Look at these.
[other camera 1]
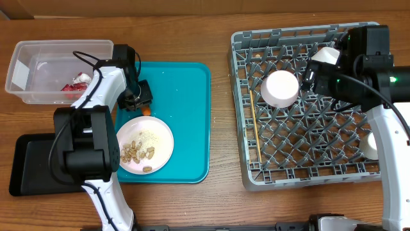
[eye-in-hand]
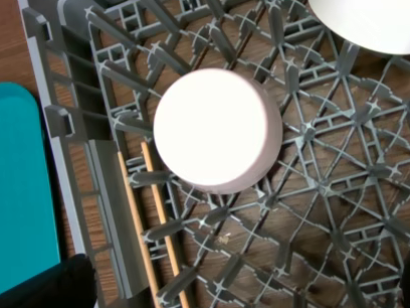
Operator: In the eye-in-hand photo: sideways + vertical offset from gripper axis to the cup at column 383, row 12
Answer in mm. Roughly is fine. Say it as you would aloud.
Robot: right: ninety-seven millimetres; up: sixty-eight millimetres
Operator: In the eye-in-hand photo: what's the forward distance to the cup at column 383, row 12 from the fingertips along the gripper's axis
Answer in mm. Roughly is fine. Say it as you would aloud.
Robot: one hundred ninety millimetres
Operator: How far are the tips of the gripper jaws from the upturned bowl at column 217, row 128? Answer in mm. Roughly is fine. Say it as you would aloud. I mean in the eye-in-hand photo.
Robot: one hundred eighty-four millimetres
